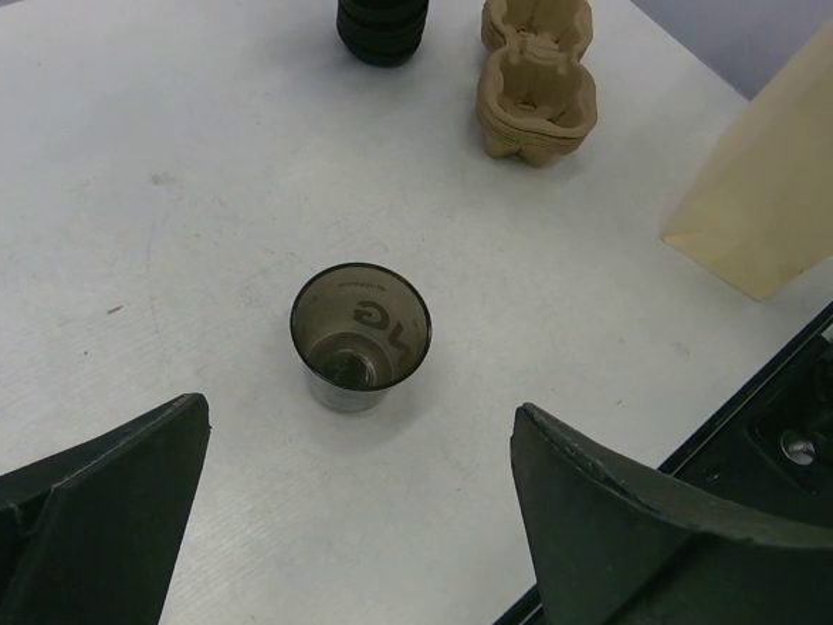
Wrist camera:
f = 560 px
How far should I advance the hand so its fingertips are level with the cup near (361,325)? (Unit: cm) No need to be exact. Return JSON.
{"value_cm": 20}
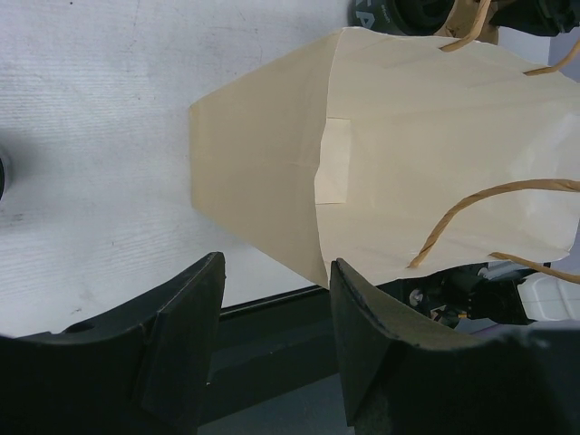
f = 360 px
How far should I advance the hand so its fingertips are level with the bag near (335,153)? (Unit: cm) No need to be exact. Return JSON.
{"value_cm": 28}
